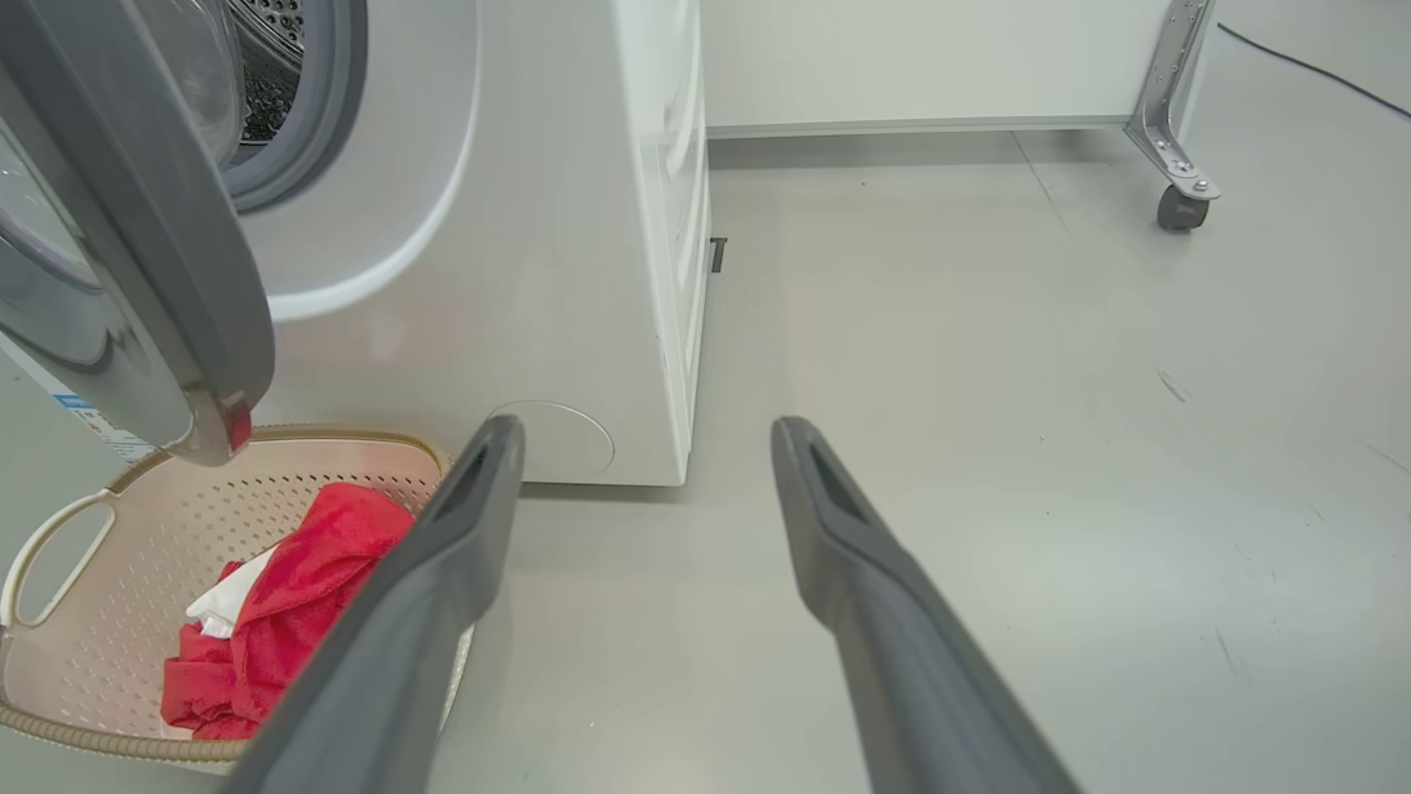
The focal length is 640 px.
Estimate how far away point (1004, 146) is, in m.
0.948
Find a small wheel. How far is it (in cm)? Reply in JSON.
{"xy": [1181, 212], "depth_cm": 72.6}
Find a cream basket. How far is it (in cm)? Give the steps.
Location: (69, 664)
Opposite edges: (63, 744), (296, 427)
Apparent size = √((296 - 63)² + (744 - 427)²) = 393 px
Real size ≈ 24.3 cm
Depth = focal length · real size / apparent size = 640 · 24.3 / 393 = 39.6 cm
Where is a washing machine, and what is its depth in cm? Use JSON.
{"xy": [280, 160], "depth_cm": 38.1}
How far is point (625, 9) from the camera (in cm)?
29.3
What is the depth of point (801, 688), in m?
0.448
